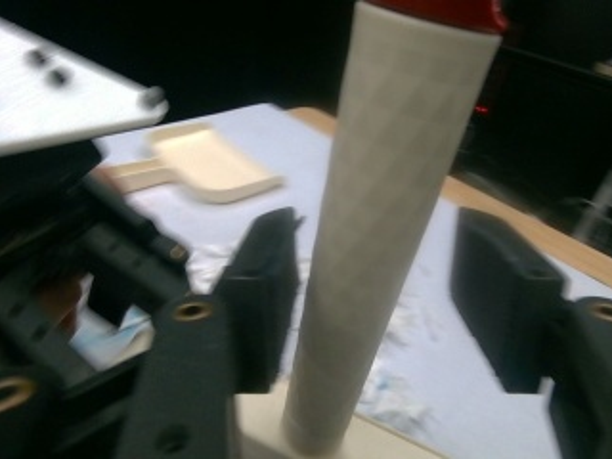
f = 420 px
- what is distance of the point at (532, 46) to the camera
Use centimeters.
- ~136.7 centimeters
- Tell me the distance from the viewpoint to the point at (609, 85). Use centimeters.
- ~104.7 centimeters
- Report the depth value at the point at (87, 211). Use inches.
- ~6.4 inches
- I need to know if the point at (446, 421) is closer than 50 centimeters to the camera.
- yes
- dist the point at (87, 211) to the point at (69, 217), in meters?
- ~0.009 meters
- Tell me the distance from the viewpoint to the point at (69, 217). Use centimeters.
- ~15.4 centimeters
